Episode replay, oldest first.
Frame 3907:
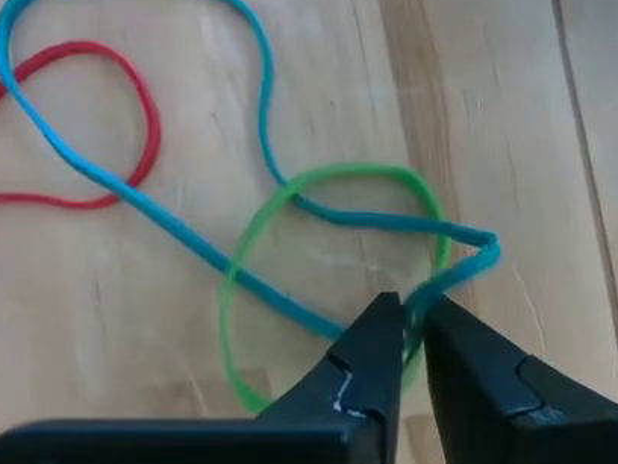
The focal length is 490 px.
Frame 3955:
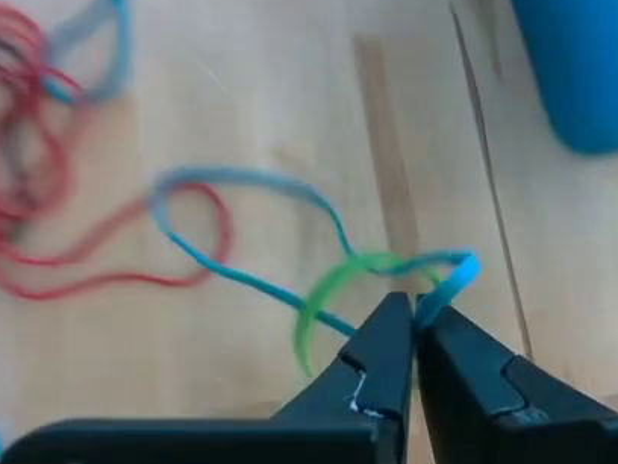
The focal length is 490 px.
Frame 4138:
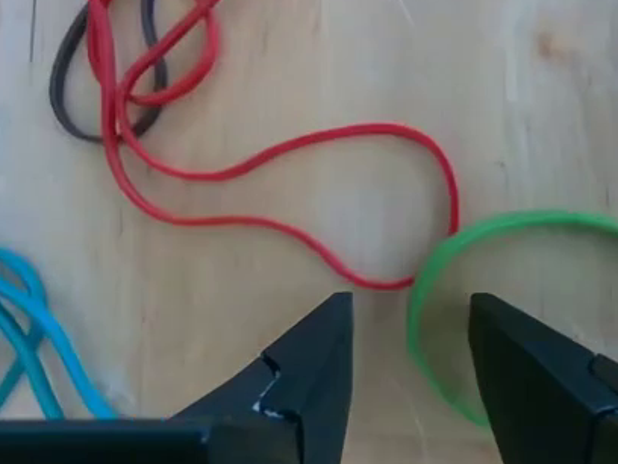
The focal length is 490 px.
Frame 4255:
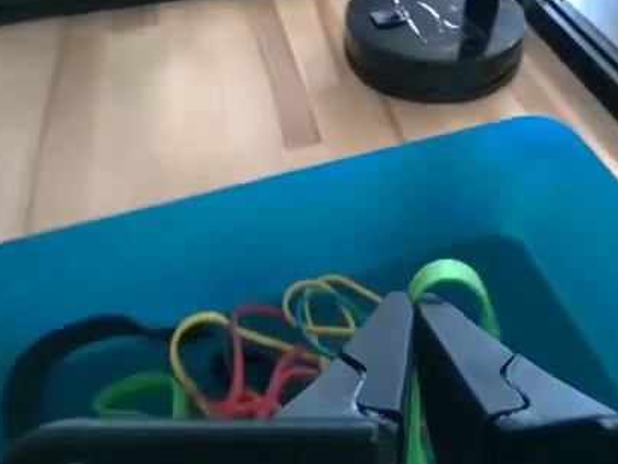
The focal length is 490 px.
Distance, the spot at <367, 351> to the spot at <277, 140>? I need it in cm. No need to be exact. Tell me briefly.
I get 24cm.
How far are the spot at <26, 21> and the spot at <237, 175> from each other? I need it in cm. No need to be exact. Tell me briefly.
That's roughly 26cm.
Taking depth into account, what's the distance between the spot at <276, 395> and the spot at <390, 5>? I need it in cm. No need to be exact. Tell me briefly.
Roughly 28cm in a straight line.
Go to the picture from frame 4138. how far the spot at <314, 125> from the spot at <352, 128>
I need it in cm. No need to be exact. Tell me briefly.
I'd say 1cm.
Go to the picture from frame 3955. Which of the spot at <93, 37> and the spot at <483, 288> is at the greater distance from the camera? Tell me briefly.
The spot at <93, 37> is farther.
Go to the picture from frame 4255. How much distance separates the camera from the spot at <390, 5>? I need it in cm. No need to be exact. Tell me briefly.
It's roughly 34cm from the lens.
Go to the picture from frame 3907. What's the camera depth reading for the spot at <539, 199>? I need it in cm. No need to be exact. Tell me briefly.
12cm or so.
